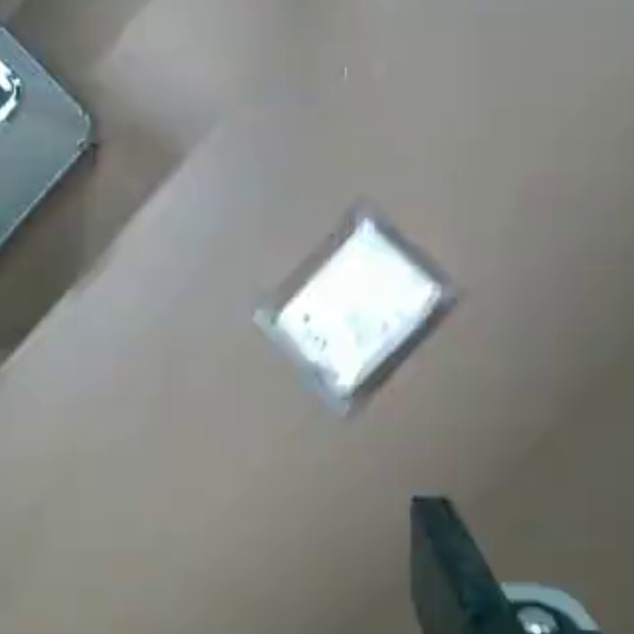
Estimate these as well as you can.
Would the gauze remain out ahead of the end effector after it moves 7 inches forward?
a. No b. Yes
Answer: b
Is the gauze right of the gripper or left of it?
a. left b. right
Answer: b
